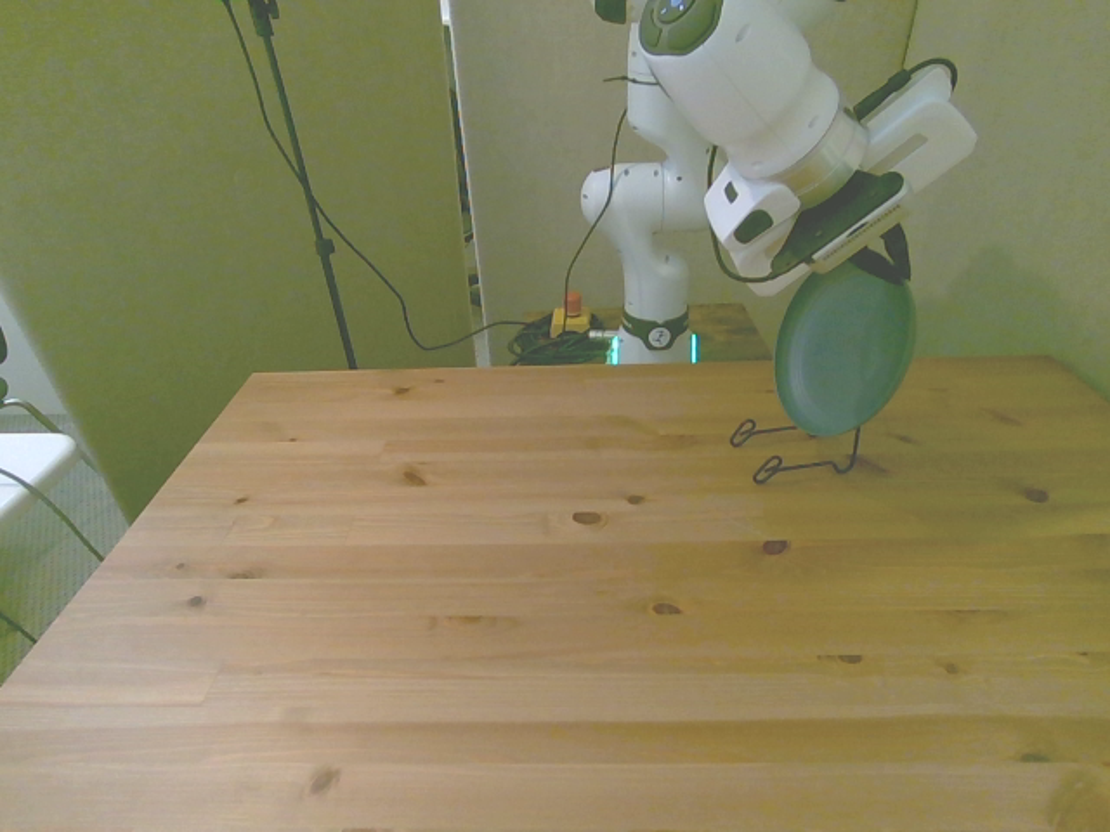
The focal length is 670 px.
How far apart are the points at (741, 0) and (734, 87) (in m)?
0.047
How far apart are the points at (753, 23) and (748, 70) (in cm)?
2.5
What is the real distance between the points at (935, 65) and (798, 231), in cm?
14.2
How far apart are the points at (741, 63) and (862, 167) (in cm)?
15.5
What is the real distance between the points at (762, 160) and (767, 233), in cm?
7.3
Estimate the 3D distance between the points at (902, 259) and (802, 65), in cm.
23.9
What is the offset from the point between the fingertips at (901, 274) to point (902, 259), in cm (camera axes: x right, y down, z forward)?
-1.4, -0.7, -3.0
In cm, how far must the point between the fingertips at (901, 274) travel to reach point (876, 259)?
5.2
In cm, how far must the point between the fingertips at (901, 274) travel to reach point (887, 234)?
7.1
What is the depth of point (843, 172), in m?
0.486
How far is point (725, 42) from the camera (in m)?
0.408
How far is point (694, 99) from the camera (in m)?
0.440
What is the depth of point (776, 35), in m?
0.415
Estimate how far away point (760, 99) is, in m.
0.433
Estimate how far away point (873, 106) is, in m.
0.487
